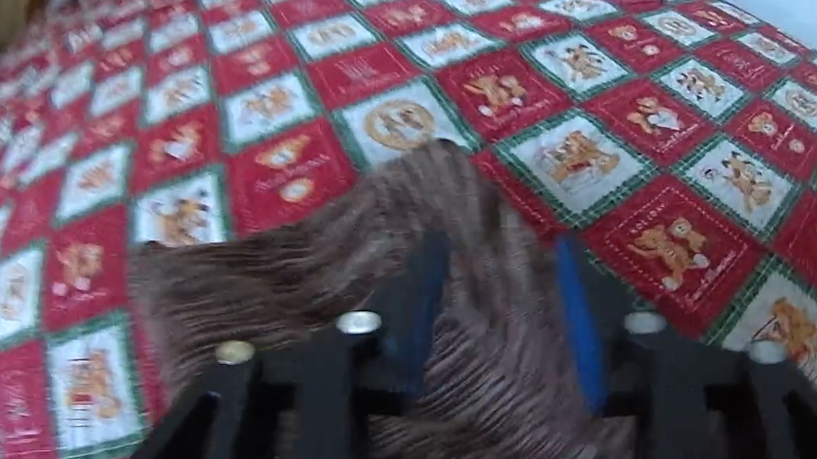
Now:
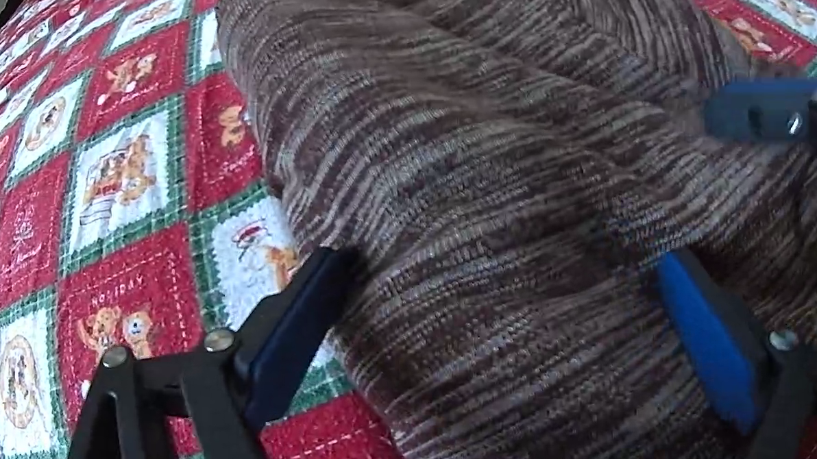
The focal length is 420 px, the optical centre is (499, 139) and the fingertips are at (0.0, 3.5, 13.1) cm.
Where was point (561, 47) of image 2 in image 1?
[433, 358]
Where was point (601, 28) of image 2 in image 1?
[474, 334]
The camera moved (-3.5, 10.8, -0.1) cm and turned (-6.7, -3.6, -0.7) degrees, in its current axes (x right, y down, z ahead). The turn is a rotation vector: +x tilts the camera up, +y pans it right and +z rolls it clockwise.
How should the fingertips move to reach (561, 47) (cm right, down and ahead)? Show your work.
Same point in image 1: (433, 358)
Lens distortion: too large to triangulate
Depth by eye ≈ 16.2 cm
Right of the camera = (x - centre x) · depth / focal length = (561 - 499) · 16.2 / 420 = 2.4 cm
Down from the camera = (y - centre y) · depth / focal length = (47 - 139) · 16.2 / 420 = -3.5 cm
From the fingertips = (right, down, depth) - fingertips = (2.4, -3.5, 16.2) - (0.0, 3.5, 13.1) = (2.4, -7.0, 3.1) cm
Would the fingertips close on that exact spot? no
